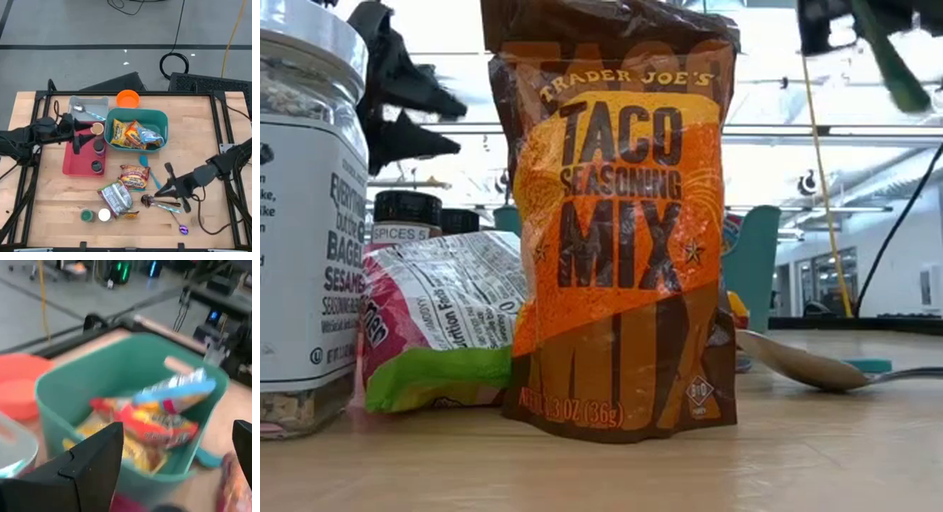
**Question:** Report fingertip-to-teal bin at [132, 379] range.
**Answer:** roughly 13.5 inches

